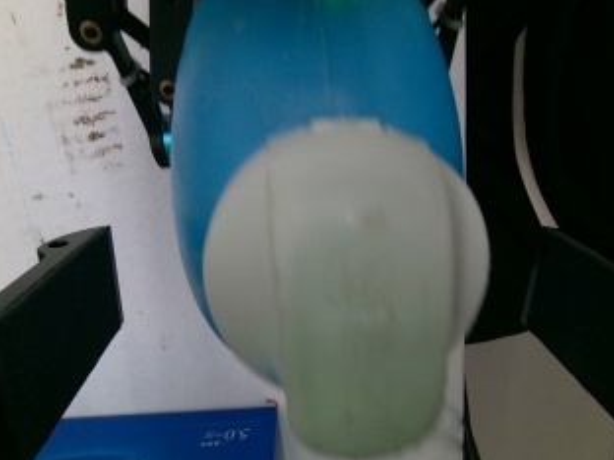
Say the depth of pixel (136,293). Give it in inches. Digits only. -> 11.9
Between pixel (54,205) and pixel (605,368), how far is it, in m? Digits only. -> 0.309
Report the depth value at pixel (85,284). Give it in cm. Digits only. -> 8.1
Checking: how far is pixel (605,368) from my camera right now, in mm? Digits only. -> 79
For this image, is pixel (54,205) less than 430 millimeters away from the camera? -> yep
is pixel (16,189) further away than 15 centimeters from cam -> yep
